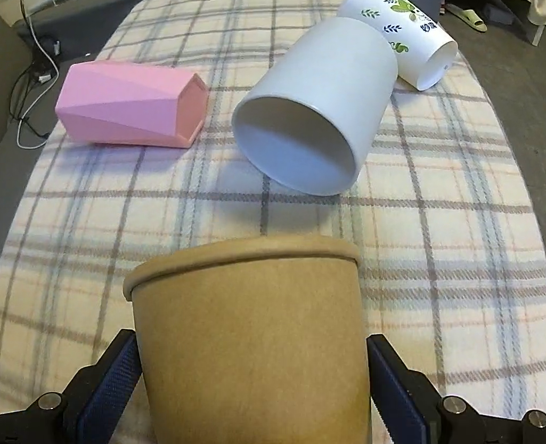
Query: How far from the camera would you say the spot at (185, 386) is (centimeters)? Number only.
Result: 7.5
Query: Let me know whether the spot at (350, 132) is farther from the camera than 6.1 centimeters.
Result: Yes.
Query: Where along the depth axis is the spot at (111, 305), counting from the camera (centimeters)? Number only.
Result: 16.9
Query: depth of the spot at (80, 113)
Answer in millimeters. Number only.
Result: 187
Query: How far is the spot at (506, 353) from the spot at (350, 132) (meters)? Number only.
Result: 0.142
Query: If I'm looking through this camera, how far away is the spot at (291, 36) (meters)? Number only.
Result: 0.281
